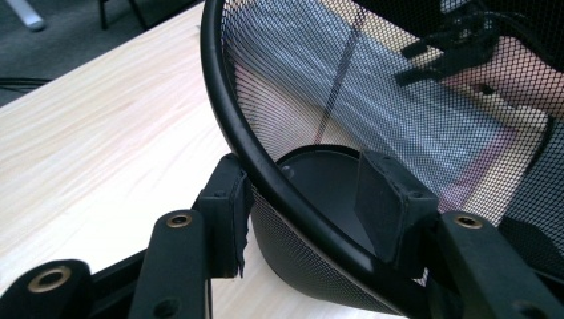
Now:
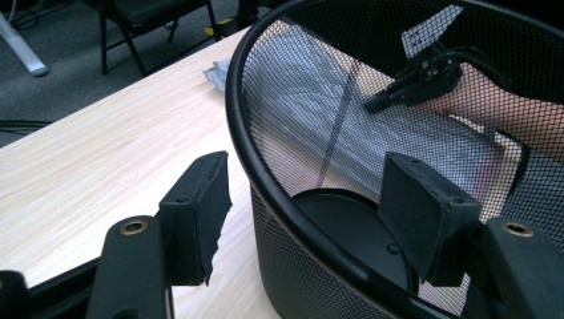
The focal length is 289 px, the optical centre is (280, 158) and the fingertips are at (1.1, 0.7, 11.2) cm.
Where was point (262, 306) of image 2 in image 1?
[266, 274]
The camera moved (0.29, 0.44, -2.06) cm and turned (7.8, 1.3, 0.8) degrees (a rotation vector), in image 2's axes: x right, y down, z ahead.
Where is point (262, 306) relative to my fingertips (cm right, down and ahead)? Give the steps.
In image 1: (266, 274)
Lens distortion: small, but there's too little parallax to triangulate reliably
Depth by eye ≈ 31.7 cm
Right of the camera = (x − centre x) × depth ÷ focal length = (262 − 280) × 31.7 ÷ 289 = -2.0 cm
Down from the camera = (y − centre y) × depth ÷ focal length = (306 − 158) × 31.7 ÷ 289 = 16.2 cm
Offset = (right, down, depth) − fingertips = (-2.0, 16.2, 31.7) − (1.1, 0.7, 11.2) = (-3.1, 15.5, 20.5) cm
Between the fingers? no
